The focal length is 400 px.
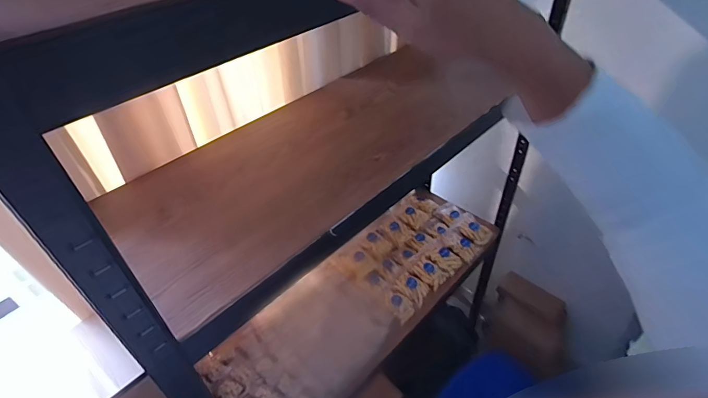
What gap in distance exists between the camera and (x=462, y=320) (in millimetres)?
1443

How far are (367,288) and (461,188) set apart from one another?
19.08 inches

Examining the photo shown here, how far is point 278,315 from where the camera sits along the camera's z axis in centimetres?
95.8

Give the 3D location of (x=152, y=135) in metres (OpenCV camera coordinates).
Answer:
(-0.305, -0.096, 0.611)

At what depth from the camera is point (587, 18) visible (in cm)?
87.7

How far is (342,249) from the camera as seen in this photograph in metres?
1.12

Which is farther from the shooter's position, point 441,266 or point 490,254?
point 490,254

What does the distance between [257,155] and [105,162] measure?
8.95 inches

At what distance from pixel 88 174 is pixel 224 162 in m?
0.18

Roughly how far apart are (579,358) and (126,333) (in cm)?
134.7

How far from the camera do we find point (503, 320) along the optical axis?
1.32 meters

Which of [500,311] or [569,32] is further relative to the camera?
[500,311]

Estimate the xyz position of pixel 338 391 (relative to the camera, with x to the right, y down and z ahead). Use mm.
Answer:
(-32, 401, 841)

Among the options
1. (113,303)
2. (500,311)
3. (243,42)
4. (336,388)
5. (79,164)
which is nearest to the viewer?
(113,303)

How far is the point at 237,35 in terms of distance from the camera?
375mm

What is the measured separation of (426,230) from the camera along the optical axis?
3.739ft

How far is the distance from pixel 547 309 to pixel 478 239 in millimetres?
398

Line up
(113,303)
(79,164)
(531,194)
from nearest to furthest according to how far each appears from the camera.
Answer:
(113,303) → (79,164) → (531,194)

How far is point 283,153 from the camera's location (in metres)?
0.64

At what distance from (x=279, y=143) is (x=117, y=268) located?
35.9 centimetres

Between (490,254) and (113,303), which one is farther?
(490,254)

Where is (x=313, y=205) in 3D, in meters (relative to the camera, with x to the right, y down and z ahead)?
(-0.062, 0.010, 0.623)

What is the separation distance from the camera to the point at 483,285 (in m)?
1.36
